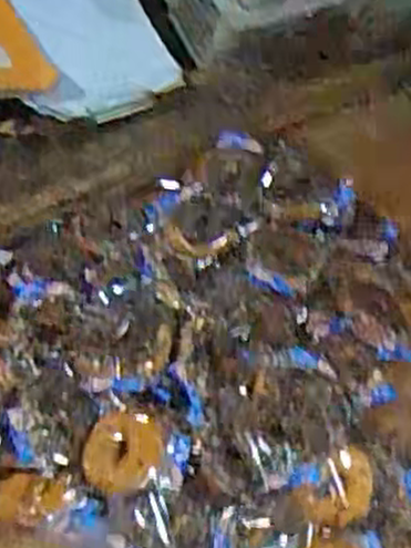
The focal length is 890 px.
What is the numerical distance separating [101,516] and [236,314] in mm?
301

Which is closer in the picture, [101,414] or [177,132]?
[101,414]

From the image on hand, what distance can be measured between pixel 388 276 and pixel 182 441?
36.7cm

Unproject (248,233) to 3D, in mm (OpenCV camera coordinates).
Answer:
(51, -48, 1071)

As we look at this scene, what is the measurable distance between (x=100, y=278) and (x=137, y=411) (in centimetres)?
21.7

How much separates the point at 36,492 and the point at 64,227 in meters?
0.346

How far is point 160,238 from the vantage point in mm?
1057

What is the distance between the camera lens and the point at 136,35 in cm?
121.8

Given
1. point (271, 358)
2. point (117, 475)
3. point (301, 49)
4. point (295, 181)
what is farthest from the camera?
point (301, 49)

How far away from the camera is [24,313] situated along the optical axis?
3.162 ft

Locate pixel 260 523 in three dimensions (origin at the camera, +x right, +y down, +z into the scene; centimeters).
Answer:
(5.4, 24.2, 85.4)

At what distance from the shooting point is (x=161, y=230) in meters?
1.066

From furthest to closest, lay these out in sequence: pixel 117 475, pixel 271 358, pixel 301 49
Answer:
pixel 301 49
pixel 271 358
pixel 117 475

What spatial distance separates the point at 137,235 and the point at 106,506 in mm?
346

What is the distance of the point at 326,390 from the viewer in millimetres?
918

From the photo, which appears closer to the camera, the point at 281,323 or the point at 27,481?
the point at 27,481

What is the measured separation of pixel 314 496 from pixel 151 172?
460mm

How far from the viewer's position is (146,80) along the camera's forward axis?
1228 millimetres

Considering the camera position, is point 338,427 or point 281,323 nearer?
point 338,427

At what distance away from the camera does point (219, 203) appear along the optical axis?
1.103m

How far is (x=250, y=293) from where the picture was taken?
3.390 feet

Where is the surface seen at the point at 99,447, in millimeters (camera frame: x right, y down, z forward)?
(-105, 171, 861)

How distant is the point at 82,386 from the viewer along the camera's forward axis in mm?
889
